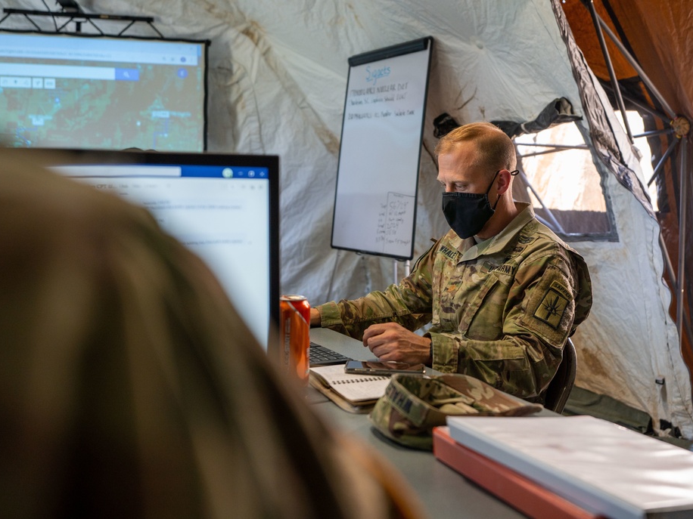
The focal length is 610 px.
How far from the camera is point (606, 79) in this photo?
254cm

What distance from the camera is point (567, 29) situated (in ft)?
7.82

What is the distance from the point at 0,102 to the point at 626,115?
370 cm

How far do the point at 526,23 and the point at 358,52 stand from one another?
1.34 metres

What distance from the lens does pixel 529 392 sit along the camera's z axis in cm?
148

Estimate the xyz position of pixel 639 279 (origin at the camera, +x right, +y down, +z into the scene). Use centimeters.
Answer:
(126, 8, 261)

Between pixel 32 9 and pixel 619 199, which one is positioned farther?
pixel 32 9

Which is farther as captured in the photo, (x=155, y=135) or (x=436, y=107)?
(x=155, y=135)

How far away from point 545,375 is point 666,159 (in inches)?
59.2

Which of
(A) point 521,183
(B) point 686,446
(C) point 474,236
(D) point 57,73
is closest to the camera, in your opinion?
(C) point 474,236

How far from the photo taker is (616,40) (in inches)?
97.6

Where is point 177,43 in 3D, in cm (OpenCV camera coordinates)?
(-113, -145, 407)

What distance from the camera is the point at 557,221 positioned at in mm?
3046

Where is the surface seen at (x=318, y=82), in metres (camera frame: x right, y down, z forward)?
(-0.19, -1.17, 4.03)

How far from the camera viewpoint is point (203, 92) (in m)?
4.09

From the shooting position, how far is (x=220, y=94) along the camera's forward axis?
4240 mm

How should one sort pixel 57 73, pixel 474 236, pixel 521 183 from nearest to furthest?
pixel 474 236 → pixel 521 183 → pixel 57 73

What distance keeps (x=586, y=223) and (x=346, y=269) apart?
177 cm

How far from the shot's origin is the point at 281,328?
3.44 feet

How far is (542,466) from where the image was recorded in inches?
25.4

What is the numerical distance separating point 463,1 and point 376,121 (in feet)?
2.87

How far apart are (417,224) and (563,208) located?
3.29ft
